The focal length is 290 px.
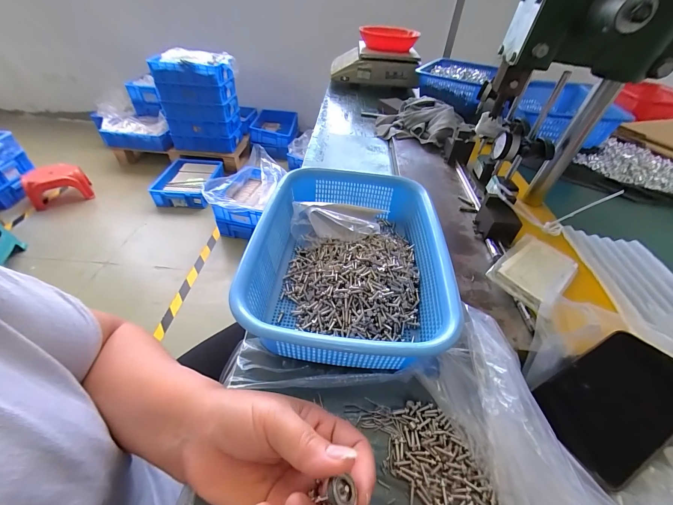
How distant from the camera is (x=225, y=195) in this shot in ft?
5.196

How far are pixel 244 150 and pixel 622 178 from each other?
86.13 inches

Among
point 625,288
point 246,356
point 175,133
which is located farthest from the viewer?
point 175,133

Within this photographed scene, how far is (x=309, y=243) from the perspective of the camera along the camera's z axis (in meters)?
0.416

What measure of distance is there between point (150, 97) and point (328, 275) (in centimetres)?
275.5

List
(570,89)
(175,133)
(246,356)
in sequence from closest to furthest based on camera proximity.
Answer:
1. (246,356)
2. (570,89)
3. (175,133)

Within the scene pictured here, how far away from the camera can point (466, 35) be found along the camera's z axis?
1.120m

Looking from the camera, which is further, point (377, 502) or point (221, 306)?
point (221, 306)

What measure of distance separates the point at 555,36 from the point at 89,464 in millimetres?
573

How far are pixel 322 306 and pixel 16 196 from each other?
245.5 cm

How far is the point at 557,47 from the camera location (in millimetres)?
332

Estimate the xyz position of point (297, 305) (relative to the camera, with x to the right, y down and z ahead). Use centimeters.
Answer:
(-4.5, 6.1, 33.6)

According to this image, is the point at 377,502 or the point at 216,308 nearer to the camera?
the point at 377,502

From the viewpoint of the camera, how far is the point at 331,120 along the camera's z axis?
2.738ft

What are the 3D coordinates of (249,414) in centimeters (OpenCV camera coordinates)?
(-5.7, 10.7, 19.3)

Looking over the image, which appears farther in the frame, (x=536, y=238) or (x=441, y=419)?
(x=536, y=238)

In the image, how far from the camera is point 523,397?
21.2 centimetres

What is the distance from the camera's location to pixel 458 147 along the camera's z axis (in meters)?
0.579

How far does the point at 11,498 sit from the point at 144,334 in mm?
183

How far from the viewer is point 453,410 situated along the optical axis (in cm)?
26.1

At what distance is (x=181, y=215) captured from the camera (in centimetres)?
176.5

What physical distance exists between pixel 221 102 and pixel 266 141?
1.506 feet

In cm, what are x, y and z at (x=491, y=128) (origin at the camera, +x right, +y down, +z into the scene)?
(23.2, -18.5, 43.6)
